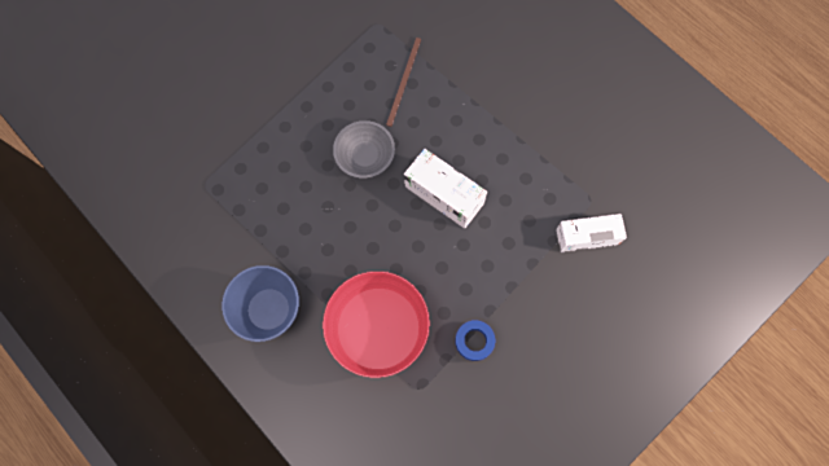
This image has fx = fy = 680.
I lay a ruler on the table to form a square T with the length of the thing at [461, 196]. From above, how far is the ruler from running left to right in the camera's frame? 51°.
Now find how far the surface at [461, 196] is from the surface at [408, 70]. 247 millimeters.
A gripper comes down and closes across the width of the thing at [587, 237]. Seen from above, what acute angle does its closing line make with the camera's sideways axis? 85°.
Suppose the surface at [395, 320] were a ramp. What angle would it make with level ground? 0°.
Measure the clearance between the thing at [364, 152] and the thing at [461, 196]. 34 millimeters.
